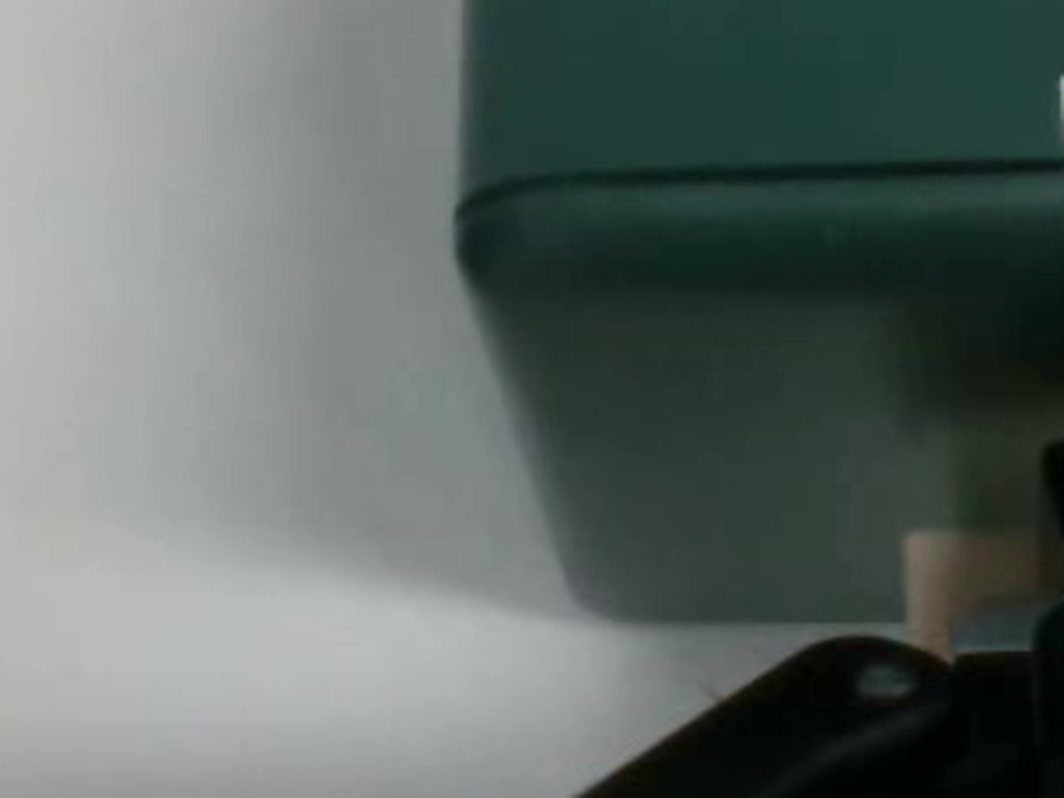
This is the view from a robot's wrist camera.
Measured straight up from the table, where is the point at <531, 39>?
It's 16.0 cm up.

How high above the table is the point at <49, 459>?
Its height is 0.0 cm.

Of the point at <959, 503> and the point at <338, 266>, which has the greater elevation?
It's the point at <959, 503>.

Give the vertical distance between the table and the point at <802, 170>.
It's 16.1 cm up.

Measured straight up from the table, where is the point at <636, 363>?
It's 13.7 cm up.

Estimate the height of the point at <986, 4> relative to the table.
Its height is 16.2 cm.

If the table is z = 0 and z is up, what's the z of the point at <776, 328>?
Its height is 14.5 cm.

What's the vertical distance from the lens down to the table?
It's 31.2 cm up.

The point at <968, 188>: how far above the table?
It's 16.0 cm up.

